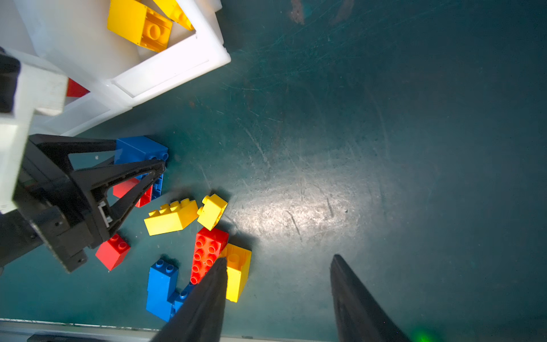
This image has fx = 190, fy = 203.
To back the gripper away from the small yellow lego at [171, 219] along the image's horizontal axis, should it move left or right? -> right
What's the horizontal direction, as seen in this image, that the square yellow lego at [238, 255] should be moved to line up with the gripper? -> right
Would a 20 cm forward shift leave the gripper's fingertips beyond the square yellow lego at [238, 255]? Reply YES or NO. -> YES
